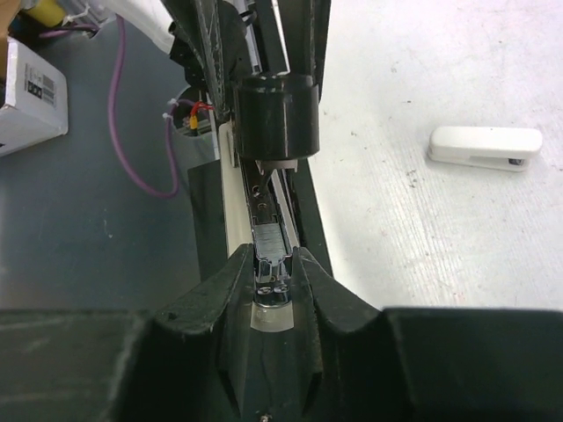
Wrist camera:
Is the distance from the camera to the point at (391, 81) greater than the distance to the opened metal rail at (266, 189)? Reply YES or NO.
YES
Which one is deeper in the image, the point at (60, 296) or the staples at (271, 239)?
point at (60, 296)
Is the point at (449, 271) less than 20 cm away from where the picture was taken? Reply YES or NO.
NO
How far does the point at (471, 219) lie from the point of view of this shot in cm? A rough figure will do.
38
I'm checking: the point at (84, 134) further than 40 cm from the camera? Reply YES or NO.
YES
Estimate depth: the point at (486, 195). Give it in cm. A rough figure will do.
38
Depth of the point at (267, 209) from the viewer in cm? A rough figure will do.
15
